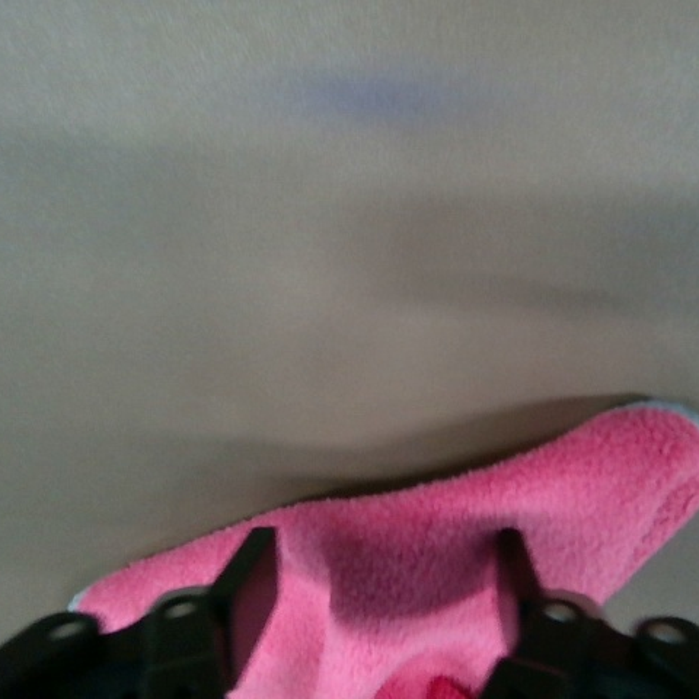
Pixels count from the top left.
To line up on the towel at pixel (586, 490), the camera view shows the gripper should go up.
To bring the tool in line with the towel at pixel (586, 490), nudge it right.
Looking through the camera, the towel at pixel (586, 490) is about 0.15 meters away.
